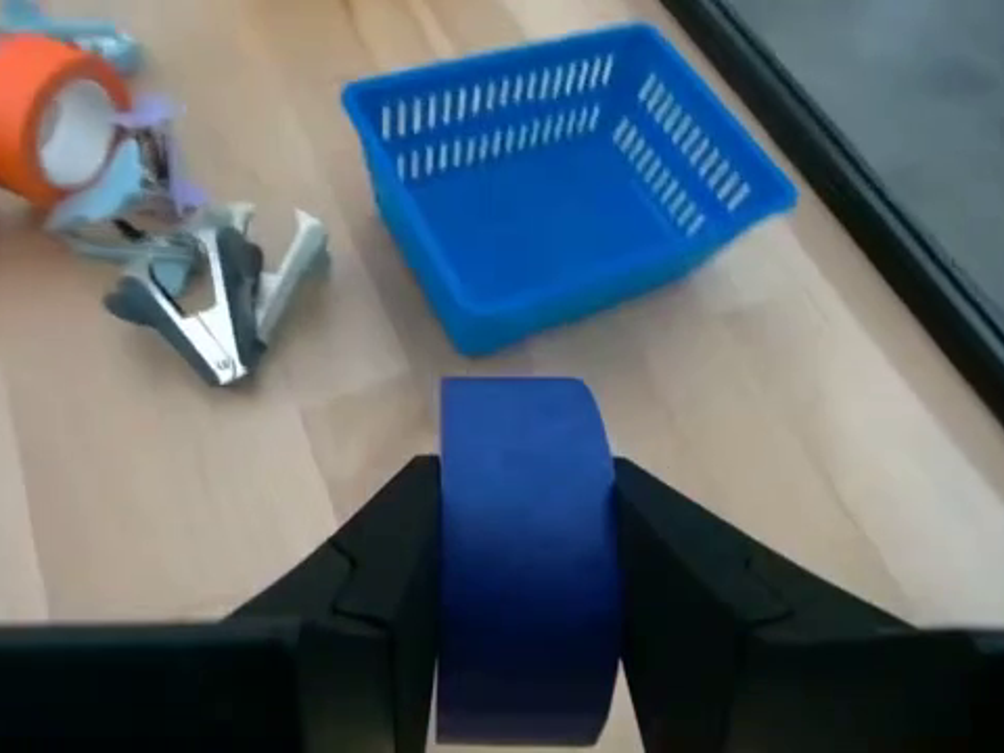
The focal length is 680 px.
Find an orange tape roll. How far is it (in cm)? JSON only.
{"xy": [44, 95], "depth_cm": 23.5}
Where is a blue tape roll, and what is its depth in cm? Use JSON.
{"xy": [530, 607], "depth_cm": 8.7}
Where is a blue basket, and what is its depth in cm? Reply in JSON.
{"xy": [572, 174], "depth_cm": 33.0}
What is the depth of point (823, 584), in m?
0.07
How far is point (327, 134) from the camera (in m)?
0.32
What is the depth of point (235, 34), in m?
0.34
